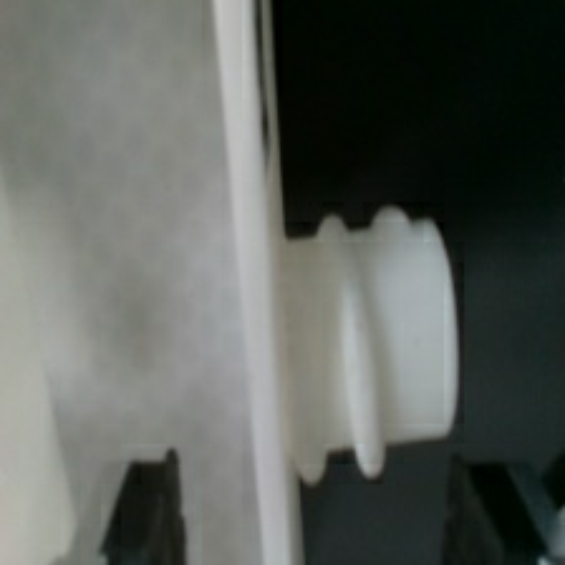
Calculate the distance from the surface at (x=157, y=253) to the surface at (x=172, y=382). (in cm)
2.0 cm
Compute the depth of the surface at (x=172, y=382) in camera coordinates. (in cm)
10.1 cm
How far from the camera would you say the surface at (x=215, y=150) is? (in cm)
8.9 cm
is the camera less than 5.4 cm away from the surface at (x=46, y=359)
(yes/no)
no
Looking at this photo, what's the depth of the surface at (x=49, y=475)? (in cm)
10.0 cm
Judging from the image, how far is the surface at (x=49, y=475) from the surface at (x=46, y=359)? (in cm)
1.6 cm
